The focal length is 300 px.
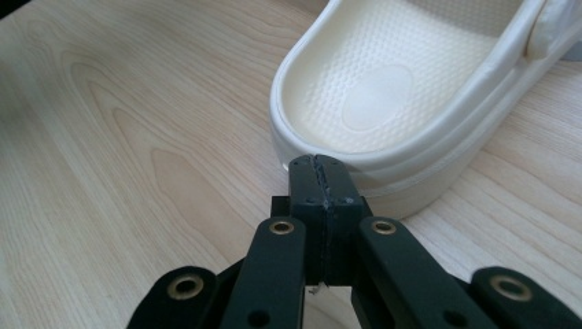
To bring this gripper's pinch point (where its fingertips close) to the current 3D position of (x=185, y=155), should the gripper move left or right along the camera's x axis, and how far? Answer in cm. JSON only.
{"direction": "left", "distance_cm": 7.2}

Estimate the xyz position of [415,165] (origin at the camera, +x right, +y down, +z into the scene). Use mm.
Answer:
(43, 0, 102)

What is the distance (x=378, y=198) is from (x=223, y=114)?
0.119 meters

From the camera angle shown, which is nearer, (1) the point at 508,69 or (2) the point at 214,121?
(1) the point at 508,69

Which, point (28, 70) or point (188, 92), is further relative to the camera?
point (28, 70)

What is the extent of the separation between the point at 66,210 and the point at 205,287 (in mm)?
173

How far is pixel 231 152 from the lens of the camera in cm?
17.6

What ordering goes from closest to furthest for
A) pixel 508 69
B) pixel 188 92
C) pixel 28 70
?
1. pixel 508 69
2. pixel 188 92
3. pixel 28 70

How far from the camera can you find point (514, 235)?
124 mm

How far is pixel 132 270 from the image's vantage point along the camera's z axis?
15.2 centimetres

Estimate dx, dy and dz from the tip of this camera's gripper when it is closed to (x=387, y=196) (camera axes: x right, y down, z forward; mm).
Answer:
(28, 6, 1)

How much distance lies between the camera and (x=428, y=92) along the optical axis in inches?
5.73

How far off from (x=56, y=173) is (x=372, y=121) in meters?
0.204

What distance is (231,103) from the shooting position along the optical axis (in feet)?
0.643

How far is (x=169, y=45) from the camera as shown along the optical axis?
0.243m

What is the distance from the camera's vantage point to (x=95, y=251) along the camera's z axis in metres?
0.162

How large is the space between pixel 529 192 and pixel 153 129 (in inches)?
8.34

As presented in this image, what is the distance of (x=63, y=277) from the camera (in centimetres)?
15.8

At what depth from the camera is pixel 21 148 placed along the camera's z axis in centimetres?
21.8

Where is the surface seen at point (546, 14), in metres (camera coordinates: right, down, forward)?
(0.081, -0.047, 0.094)

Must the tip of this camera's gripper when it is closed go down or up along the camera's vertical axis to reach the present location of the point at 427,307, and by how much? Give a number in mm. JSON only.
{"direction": "down", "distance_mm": 17}

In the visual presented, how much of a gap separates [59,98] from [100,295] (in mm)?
175

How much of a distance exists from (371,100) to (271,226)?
10.7cm

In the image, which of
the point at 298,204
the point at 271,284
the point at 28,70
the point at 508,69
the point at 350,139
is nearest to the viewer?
the point at 271,284

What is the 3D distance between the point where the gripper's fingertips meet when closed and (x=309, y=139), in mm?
37

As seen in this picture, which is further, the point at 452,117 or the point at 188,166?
the point at 188,166

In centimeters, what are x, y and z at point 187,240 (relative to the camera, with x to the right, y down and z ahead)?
(-5.3, 3.9, 15.3)
